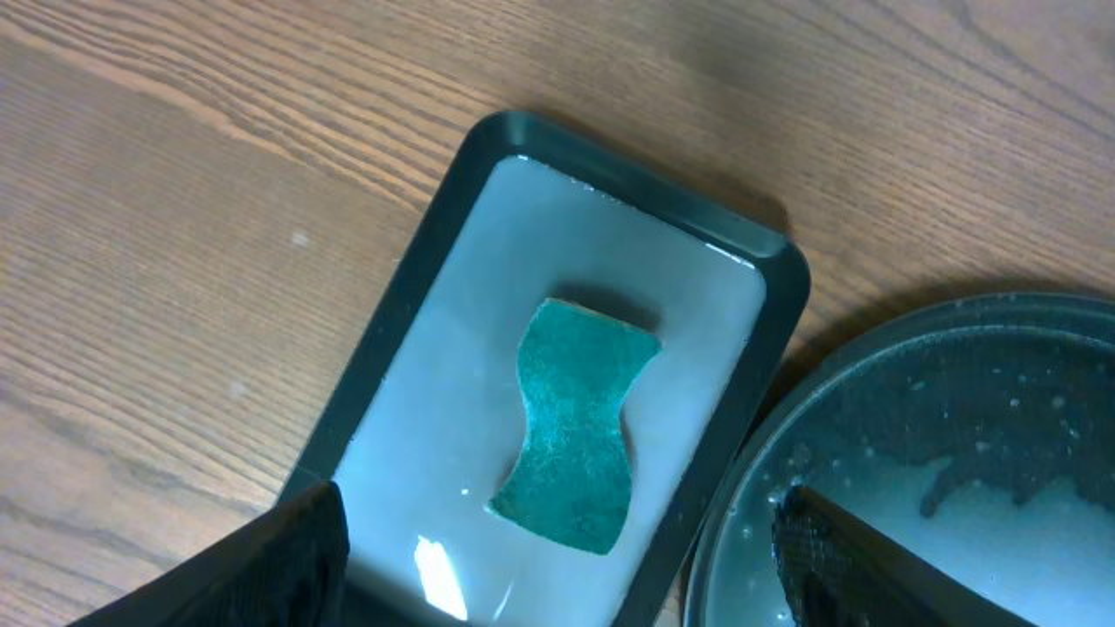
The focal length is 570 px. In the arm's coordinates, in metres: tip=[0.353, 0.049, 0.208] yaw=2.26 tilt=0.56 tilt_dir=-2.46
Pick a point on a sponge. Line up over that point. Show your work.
Sponge: at (563, 497)
Going straight down, the gripper lands at: (556, 423)
Gap right in the image ≈ 0.004 m
Gap up in the image ≈ -0.036 m
Image right, in the arm's axes = (cos(yaw), sin(yaw)) = (cos(2.26), sin(2.26)) = (-0.636, 0.772)
Image up, in the arm's axes = (-sin(yaw), cos(yaw)) = (-0.772, -0.636)
Move = gap right * image right + gap up * image up = 0.004 * (-0.636, 0.772) + (-0.036) * (-0.772, -0.636) = (0.025, 0.026) m
New position = tip + move = (0.353, 0.049) + (0.025, 0.026) = (0.378, 0.075) m
Distance to move = sqrt(0.025^2 + 0.026^2) = 0.036 m
Lined up to begin with (within 0.02 m)? 0.036 >= 0.02, so no
